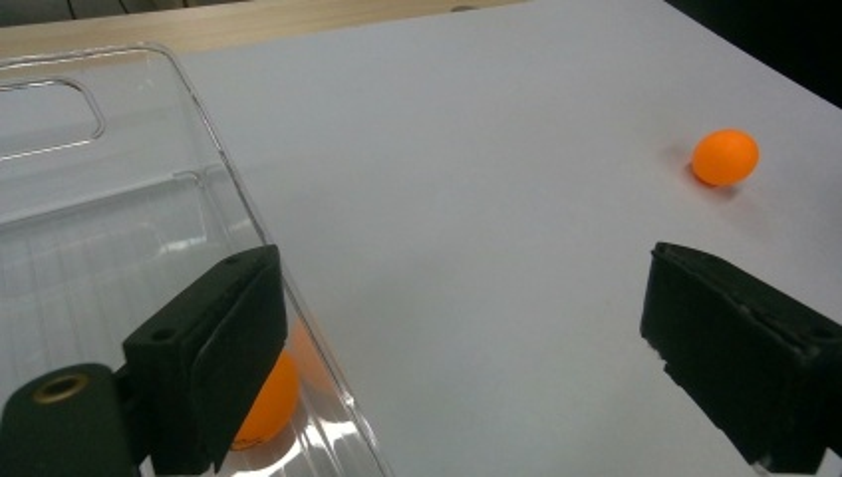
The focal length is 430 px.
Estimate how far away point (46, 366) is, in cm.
17.2
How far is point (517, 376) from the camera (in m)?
0.20
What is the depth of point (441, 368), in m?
0.20
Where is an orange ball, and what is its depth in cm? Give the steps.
Position in the image: (725, 158)
Edges: (724, 130), (724, 185)
Span in pixels = 185 - 130 = 55 px
Actual span ≈ 3.9 cm
Depth = focal length × actual span / span in pixels = 430 × 3.9 / 55 = 30.5 cm
